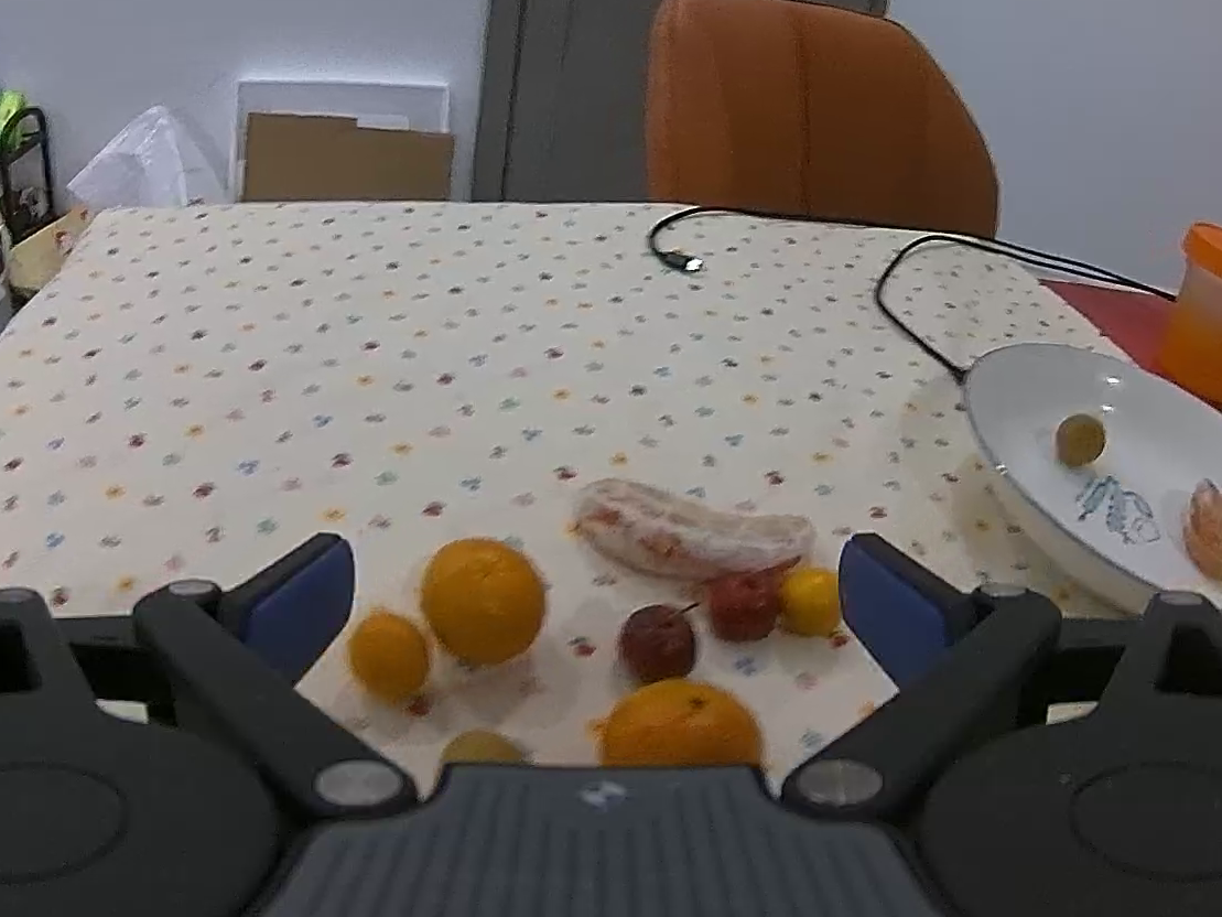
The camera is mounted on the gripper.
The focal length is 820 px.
Query: Exceeds 0.02 meters in width: the larger orange near (484, 601)?
Options: No | Yes
Result: Yes
Query: Tell me how far it is between the larger orange near (484, 601) and the white plate near (1107, 520).
Options: 0.136 meters | 0.295 meters | 0.092 meters | 0.200 meters
Result: 0.295 meters
Query: please estimate depth for the white plate near (1107, 520)
Options: 0.333 meters | 0.563 meters
Result: 0.333 meters
